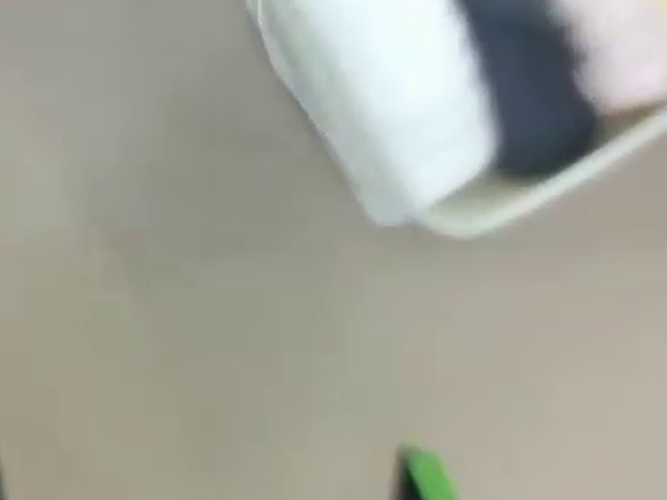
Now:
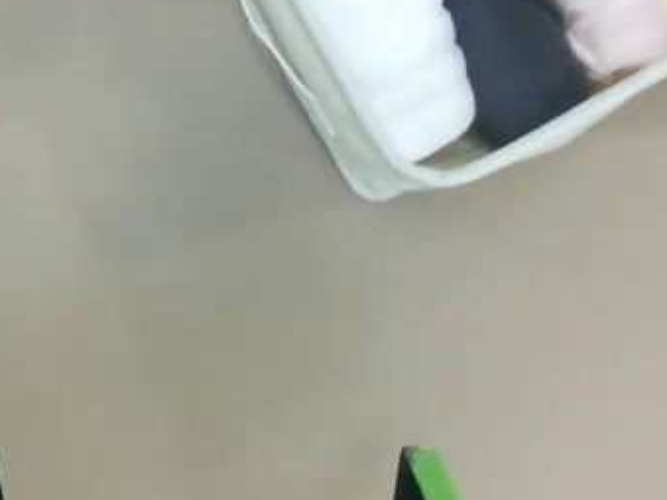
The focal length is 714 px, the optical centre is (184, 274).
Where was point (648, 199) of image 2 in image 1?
[648, 218]
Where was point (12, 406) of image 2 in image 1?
[42, 425]
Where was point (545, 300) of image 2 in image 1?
[549, 316]
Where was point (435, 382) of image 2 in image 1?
[444, 395]
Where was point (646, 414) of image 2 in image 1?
[641, 419]
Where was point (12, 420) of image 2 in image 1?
[43, 438]
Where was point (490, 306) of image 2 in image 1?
[497, 323]
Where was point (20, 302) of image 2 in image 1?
[48, 327]
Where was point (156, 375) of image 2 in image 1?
[181, 393]
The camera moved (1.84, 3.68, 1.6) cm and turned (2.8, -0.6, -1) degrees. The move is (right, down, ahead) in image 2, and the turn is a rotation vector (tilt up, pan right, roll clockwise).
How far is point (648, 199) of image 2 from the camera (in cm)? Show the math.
Same point in image 1: (648, 218)
Lens distortion: too large to triangulate
Depth by eye ≈ 40.2 cm
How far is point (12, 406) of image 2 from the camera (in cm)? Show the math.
Same point in image 1: (42, 425)
Lens distortion: small
Without the rotation = (42, 425) rotated by (-2.8, 0.6, 1) degrees = (45, 459)
Disparity in y = 459 - 406 = 53 px
Pixels from centre = 459 - 274 = 185 px
Depth = (focal length × move down - pixels from centre × move ahead) / disparity = (714 × 3.68 - 185 × 1.6) / 53 = (2627.52 - 296) / 53 = 2331.52 / 53 = 44.0 cm
